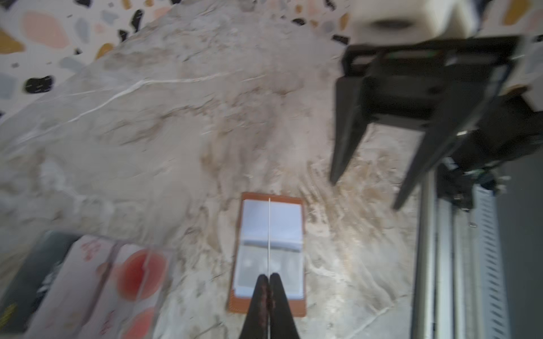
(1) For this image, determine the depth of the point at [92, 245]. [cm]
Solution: 20.9 cm
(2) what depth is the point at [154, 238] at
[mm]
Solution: 272 mm
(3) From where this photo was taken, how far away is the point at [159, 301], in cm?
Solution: 23.9 cm
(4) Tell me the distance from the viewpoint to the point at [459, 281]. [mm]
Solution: 310 mm
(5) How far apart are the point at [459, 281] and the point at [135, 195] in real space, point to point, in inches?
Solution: 20.9 in
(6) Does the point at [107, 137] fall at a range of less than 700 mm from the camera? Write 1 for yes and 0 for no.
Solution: 1
